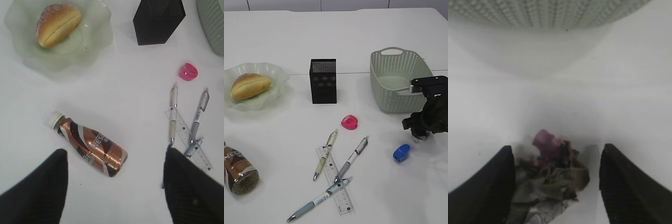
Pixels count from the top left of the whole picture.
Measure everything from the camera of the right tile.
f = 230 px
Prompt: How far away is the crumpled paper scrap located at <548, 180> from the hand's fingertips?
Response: 15 millimetres.

